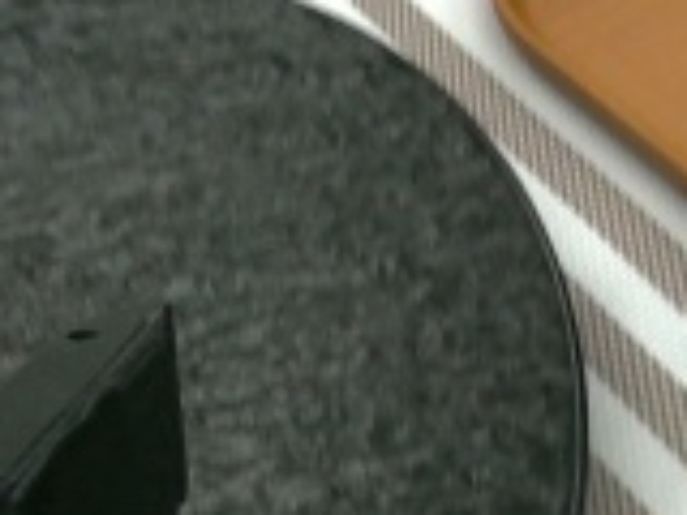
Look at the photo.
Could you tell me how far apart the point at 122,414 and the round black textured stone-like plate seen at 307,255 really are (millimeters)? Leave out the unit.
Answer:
107
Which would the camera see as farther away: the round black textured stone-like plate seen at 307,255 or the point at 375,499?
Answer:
round black textured stone-like plate seen at 307,255
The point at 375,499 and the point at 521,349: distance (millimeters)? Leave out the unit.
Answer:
37
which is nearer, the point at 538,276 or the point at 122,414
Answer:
point at 122,414
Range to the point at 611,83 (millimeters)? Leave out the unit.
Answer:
209
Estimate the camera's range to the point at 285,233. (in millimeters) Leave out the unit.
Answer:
191
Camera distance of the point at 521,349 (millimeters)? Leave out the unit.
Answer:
167
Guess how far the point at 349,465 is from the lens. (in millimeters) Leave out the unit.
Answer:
167
